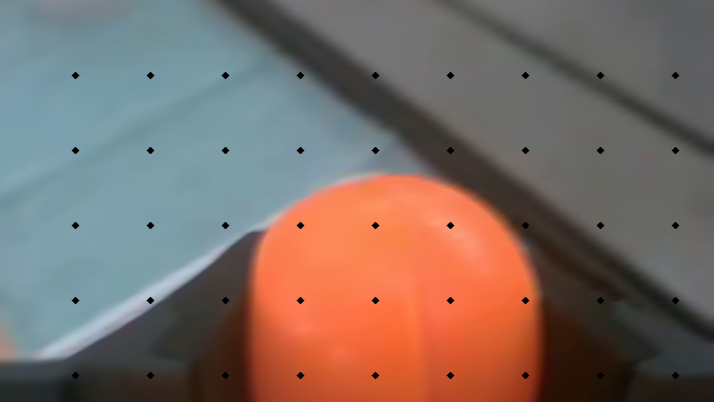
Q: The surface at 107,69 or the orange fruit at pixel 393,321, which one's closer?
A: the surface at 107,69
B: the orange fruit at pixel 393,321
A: B
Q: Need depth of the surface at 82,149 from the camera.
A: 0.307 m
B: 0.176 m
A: A
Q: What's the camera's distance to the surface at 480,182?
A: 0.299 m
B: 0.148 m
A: A
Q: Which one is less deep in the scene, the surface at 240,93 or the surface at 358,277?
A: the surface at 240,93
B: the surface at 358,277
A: B
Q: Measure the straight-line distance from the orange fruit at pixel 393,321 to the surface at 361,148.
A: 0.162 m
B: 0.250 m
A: B
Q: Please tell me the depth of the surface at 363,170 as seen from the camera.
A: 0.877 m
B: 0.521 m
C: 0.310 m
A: C
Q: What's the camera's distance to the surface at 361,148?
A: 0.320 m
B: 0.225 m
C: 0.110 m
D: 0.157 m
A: A
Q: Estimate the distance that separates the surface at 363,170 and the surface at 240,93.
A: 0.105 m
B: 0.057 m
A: A
